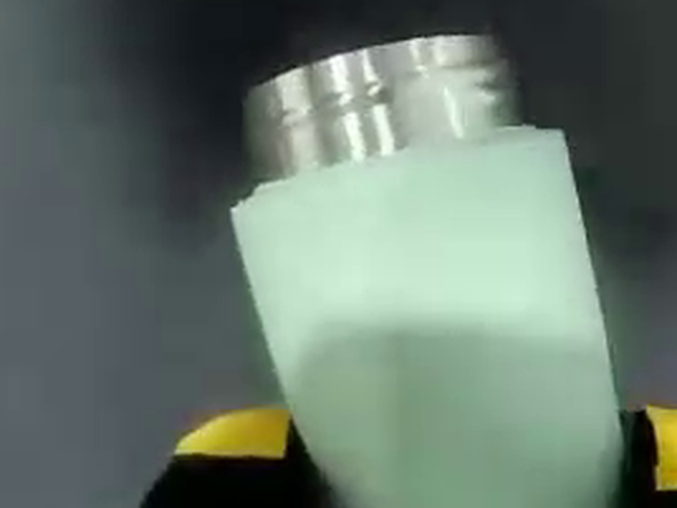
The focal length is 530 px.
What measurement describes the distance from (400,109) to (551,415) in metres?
0.050

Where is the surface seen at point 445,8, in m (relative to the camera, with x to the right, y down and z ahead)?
(0.024, -0.059, 0.117)

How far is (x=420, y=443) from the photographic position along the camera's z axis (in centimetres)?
7.5

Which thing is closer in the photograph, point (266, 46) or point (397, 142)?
point (397, 142)

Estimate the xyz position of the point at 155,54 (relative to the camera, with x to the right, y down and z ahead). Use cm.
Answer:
(-4.7, -4.5, 11.9)

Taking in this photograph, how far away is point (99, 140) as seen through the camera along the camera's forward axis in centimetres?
12.2

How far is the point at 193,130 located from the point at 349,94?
0.202 ft

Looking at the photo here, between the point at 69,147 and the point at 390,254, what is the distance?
95 millimetres

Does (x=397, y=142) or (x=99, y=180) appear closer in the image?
(x=397, y=142)

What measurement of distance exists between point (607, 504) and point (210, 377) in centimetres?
9.3

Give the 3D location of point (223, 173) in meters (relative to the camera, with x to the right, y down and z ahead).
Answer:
(-0.027, -0.018, 0.123)

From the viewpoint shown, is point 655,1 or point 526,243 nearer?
point 526,243

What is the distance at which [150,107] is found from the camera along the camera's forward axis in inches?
4.76

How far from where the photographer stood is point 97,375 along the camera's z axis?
12.9cm

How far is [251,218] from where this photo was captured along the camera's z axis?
8.4 cm

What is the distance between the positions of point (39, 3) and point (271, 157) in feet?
0.312

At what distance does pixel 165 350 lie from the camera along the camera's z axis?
128 mm

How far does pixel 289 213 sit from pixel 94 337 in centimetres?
8.1

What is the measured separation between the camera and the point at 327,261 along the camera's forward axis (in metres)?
0.076

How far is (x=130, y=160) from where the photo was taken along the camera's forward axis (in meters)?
0.123

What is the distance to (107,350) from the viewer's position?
129 mm
